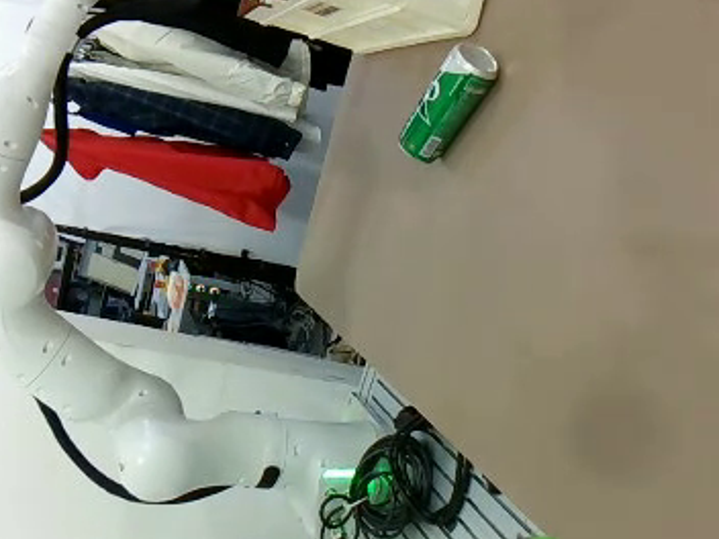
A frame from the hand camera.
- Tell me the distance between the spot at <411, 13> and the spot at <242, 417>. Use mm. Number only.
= 607
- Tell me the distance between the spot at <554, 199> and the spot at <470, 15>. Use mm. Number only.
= 294
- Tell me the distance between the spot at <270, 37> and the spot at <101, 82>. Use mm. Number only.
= 507
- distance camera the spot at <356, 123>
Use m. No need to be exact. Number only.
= 1.10
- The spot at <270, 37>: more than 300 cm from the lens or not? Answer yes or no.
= No
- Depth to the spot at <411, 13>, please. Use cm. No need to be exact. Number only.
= 79
